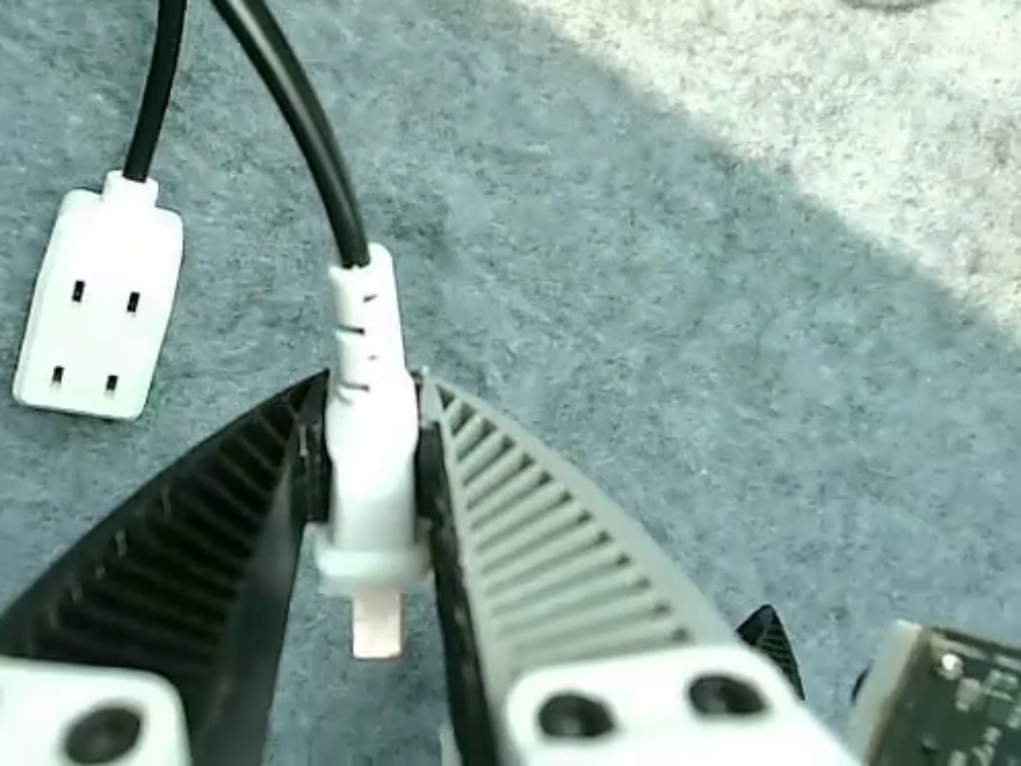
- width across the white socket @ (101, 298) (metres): 0.03
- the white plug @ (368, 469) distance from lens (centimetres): 12
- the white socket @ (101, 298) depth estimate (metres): 0.21
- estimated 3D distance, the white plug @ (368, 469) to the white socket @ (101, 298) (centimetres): 11
